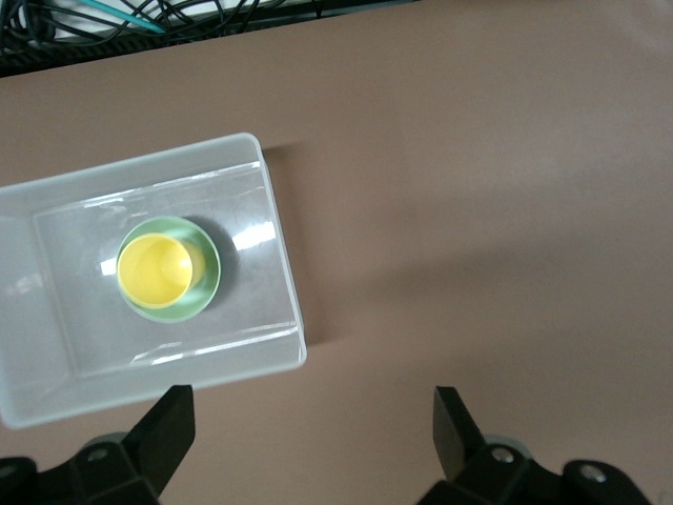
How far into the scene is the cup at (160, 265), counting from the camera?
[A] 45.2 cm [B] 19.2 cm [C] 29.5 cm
A
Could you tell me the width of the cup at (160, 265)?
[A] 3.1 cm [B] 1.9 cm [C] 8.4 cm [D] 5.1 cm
C
